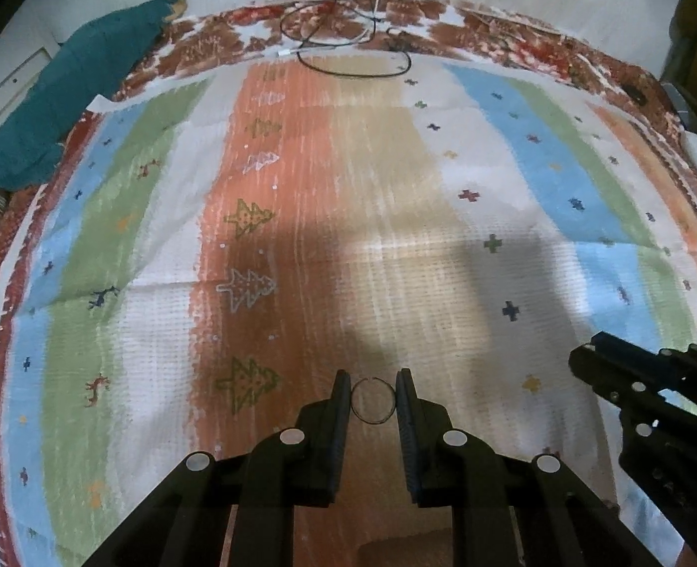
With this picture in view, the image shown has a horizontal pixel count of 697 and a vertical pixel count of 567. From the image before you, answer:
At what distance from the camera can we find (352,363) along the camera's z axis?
0.612ft

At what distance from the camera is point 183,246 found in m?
0.22

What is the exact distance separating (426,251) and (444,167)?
0.10 m

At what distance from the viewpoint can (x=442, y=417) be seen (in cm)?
8.3

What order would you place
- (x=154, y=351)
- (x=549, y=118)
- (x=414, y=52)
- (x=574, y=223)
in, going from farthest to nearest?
(x=414, y=52), (x=549, y=118), (x=574, y=223), (x=154, y=351)

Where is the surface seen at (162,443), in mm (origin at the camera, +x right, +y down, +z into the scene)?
(-122, 98, 152)

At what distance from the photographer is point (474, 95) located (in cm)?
36.0

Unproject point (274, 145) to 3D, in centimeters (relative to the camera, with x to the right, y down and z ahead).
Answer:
(-7.7, -14.0, 28.4)

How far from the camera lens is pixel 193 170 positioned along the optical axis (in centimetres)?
27.0

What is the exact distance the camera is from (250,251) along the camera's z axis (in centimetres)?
22.4

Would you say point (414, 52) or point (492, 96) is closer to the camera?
point (492, 96)

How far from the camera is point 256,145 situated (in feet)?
0.93

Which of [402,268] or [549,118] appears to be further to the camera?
[549,118]

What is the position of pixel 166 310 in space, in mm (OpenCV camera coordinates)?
(-134, 18, 197)

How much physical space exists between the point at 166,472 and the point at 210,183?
9.45 inches

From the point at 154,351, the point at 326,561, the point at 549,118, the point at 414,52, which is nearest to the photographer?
the point at 326,561

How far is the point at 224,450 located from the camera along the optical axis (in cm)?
15.3

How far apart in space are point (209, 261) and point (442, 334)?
178 mm

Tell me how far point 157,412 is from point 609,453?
1.072ft

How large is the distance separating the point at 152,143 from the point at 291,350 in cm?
33.1

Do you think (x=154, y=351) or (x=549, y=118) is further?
(x=549, y=118)

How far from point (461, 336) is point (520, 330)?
49mm

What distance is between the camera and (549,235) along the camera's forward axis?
0.766 ft
